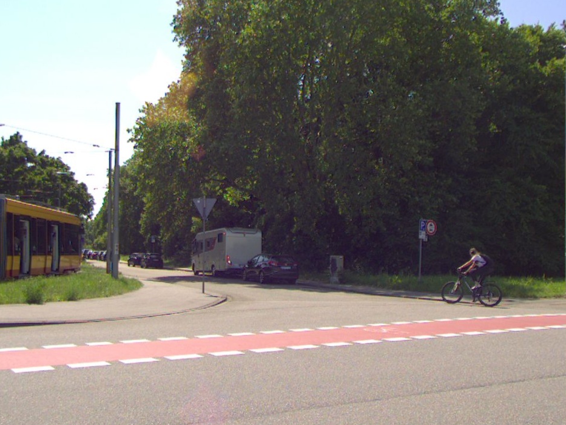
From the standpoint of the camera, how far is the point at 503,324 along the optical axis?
1264 cm

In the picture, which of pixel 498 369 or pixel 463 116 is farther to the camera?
pixel 463 116

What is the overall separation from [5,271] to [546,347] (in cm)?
1879

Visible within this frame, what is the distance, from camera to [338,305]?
15.9m

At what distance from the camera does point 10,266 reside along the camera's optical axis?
2195 centimetres

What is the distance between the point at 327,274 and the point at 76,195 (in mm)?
51693

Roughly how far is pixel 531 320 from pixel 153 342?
8.55 meters

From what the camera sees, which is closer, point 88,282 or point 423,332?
point 423,332

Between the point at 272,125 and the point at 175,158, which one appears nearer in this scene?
the point at 272,125

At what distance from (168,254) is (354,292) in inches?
1601

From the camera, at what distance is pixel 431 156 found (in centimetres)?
4043

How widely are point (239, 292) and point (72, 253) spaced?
14.9 metres

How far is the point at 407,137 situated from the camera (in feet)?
107

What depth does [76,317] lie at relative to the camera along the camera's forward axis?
39.7ft

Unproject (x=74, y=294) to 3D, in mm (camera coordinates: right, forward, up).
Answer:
(-5687, 15692, -2141)

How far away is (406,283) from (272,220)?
1463 cm

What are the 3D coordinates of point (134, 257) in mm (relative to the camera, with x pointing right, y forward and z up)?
(-15671, 61517, -4557)

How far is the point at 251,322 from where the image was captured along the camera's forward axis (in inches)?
468

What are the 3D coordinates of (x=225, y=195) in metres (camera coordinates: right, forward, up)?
(-4.70, 47.63, 1.33)

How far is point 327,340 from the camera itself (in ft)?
32.3

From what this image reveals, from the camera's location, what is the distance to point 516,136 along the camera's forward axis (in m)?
35.2

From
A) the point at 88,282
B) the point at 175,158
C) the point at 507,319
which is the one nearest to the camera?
the point at 507,319

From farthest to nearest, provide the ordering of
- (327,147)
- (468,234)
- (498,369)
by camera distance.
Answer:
1. (468,234)
2. (327,147)
3. (498,369)
